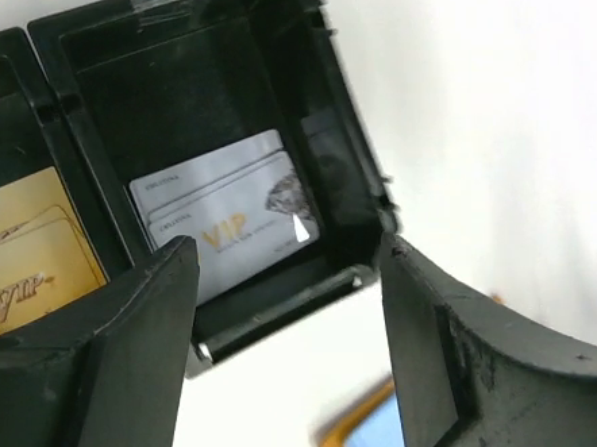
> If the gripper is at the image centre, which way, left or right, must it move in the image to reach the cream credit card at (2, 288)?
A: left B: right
A
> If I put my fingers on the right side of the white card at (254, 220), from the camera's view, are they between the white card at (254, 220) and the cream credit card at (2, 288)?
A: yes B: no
B
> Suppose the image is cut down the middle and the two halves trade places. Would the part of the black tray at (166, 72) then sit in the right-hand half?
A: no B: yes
B
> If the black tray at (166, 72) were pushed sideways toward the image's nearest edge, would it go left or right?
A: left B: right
A
